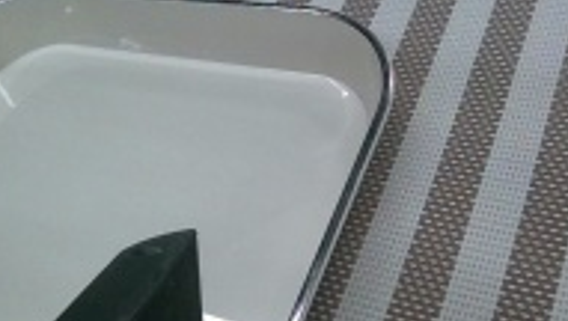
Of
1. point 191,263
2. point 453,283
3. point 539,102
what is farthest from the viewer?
point 539,102

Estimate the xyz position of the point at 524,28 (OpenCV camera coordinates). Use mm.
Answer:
(66, -36, 175)

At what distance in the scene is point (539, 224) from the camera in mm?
139

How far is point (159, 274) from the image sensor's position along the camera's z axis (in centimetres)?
8.4

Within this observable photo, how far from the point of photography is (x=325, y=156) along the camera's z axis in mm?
168

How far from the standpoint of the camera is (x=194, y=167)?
0.180 meters

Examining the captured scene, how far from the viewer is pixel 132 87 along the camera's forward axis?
20.7 centimetres

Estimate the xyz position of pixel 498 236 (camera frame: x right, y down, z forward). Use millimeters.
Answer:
(48, 17, 141)

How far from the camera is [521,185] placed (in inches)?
5.77

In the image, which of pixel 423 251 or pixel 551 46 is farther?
pixel 551 46

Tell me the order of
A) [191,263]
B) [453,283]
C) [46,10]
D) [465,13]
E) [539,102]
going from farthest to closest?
1. [46,10]
2. [465,13]
3. [539,102]
4. [453,283]
5. [191,263]

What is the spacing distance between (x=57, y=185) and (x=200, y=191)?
0.045 m

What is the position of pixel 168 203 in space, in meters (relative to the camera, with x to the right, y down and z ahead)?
(-0.030, 0.012, 0.175)

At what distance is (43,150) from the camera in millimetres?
202

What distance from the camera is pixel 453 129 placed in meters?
0.162

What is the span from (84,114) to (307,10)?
77 mm

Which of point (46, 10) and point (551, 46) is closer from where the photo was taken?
point (551, 46)

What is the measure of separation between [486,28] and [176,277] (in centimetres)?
12.6

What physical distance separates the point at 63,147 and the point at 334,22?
0.089 metres

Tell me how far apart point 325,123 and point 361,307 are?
55mm

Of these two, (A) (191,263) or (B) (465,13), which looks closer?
(A) (191,263)

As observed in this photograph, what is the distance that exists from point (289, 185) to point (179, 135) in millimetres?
40

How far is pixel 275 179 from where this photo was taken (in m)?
0.169
